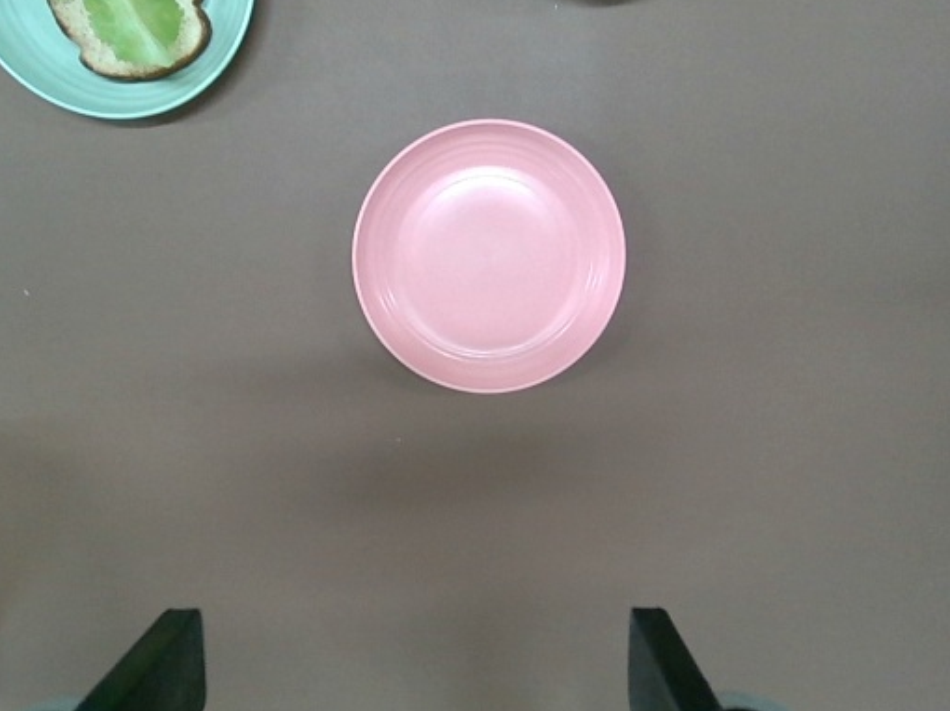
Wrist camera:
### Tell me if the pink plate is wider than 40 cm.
No

